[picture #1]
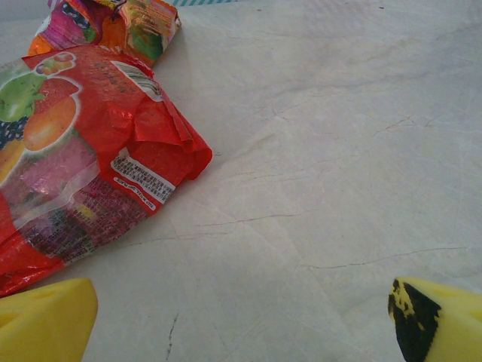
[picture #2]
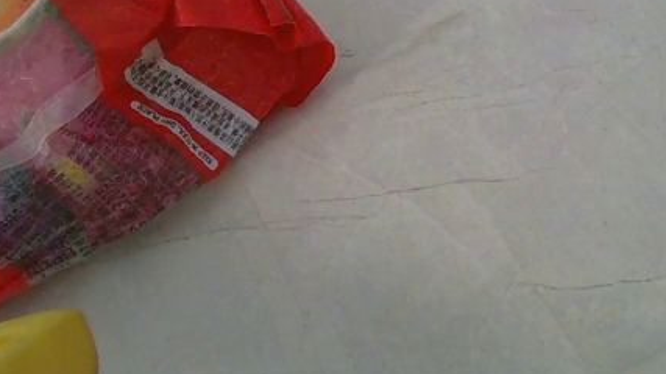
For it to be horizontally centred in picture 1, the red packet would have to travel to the right.
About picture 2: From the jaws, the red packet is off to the left as seen in the photo.
